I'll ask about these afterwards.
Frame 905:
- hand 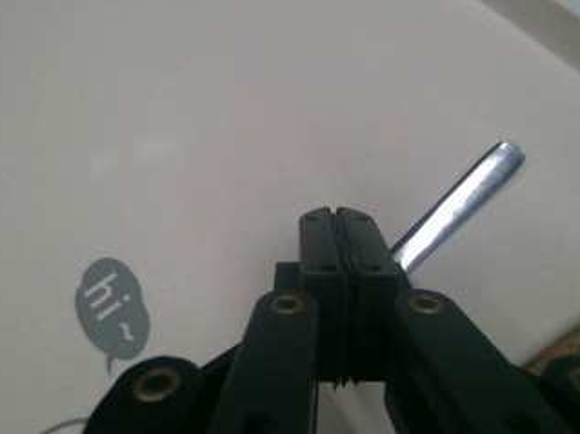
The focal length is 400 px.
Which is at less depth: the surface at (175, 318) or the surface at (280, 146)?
It's the surface at (175, 318).

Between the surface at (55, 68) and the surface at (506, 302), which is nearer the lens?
The surface at (506, 302) is nearer the lens.

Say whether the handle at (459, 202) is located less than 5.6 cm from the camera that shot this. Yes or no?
no

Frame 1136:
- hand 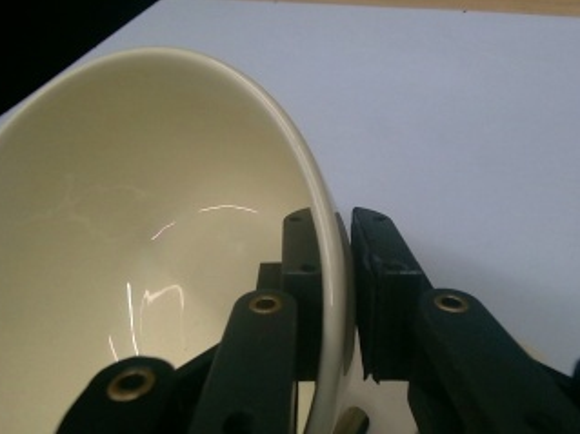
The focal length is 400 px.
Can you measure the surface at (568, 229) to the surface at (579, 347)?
roughly 5.4 cm

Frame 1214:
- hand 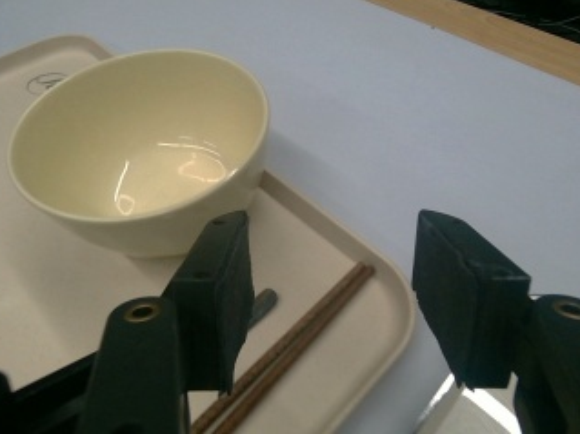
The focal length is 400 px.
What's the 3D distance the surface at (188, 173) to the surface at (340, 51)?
roughly 17.6 cm

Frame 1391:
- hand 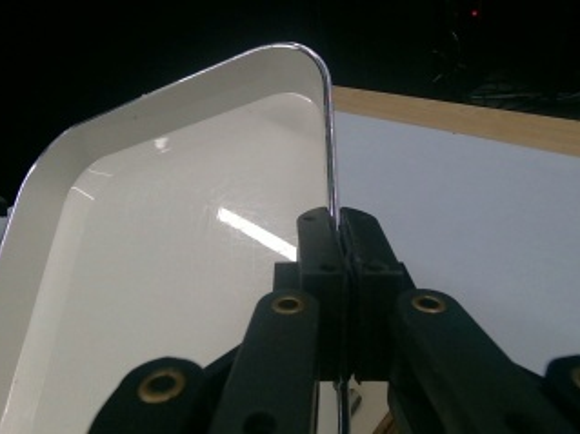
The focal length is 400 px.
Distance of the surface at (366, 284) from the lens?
The camera is 7.7 cm from the surface at (366, 284).

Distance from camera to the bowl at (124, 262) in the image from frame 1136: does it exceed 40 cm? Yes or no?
no

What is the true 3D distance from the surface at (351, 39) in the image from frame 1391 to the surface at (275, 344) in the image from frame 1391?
It comes to 159.0 cm.

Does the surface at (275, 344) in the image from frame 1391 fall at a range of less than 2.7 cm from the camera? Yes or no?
no

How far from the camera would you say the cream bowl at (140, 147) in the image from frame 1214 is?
It's about 25.5 cm away.

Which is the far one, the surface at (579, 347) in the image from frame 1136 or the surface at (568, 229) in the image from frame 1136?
The surface at (568, 229) in the image from frame 1136 is farther.

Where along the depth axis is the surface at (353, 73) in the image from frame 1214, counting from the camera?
Roughly 31.6 cm.

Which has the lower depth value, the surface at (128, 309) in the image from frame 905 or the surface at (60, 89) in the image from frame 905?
Closer: the surface at (128, 309) in the image from frame 905

